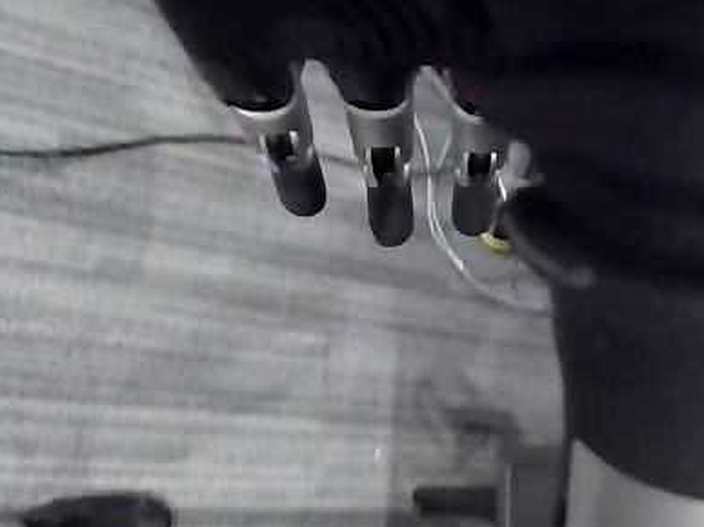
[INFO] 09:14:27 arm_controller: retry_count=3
What's the camera depth reading for the grey wood-look floor at pixel x=68, y=324?
About 55.2 centimetres
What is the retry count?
The retry count is 3.
what depth is the spot at pixel x=390, y=335 at
About 62.9 centimetres
What's the z-distance of the spot at pixel x=522, y=42 from the camera?
About 6.5 centimetres
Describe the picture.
A black and silver robotic hand hangs over a grey streaked floor, with a dark cable and pale cables lying behind its fingers.
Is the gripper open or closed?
Open, with fingers extended
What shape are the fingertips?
The fingertips are rounded cylinders.
